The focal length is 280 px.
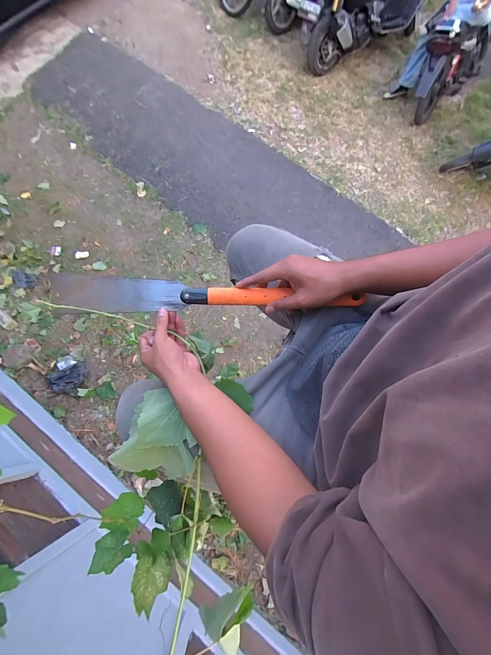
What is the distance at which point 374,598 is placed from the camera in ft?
0.537

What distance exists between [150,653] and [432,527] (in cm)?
128.9

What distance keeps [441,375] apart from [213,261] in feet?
8.136

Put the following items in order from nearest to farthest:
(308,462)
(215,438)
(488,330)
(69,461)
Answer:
(488,330) < (215,438) < (308,462) < (69,461)

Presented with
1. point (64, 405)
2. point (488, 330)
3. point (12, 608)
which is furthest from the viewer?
point (64, 405)

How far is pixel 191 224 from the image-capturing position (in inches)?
106.47

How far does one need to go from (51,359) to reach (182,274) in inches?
49.84

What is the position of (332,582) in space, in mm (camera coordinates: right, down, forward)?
(63, 184, 206)

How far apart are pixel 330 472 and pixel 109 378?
7.385 ft

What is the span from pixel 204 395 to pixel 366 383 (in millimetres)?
226

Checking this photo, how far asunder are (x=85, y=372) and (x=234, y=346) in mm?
1186

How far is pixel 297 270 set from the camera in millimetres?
437

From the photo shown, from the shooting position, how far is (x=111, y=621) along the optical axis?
94.8 centimetres

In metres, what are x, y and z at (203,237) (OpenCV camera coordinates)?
(-0.394, -0.844, 2.660)

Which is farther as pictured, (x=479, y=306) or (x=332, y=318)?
(x=332, y=318)

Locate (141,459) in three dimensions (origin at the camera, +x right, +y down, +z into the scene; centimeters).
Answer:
(-17.0, 21.6, 46.6)

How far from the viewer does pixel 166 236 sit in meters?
2.689

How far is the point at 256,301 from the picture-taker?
49.0 centimetres

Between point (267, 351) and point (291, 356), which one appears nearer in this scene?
point (291, 356)

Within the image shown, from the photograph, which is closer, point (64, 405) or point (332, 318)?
point (332, 318)

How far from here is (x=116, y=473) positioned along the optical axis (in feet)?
6.256

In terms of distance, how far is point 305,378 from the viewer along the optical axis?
0.424 metres

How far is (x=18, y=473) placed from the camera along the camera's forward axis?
1.369m
